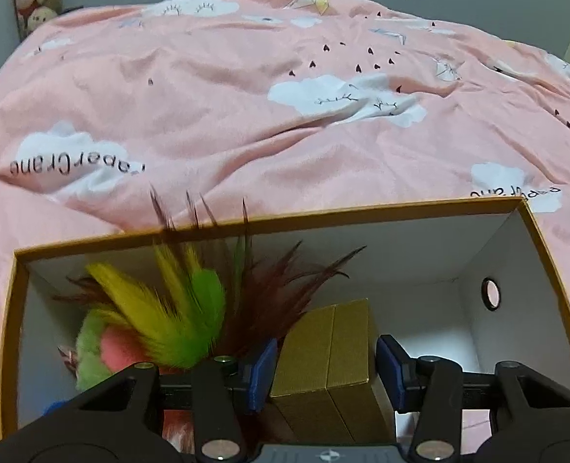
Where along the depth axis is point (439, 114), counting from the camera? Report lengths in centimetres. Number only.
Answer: 50.6
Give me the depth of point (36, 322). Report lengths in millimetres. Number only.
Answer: 179
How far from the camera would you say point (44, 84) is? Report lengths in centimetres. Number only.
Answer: 35.5
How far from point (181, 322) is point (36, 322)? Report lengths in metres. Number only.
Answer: 0.101
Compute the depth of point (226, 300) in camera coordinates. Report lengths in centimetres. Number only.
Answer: 17.7
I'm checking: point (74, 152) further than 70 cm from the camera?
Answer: no
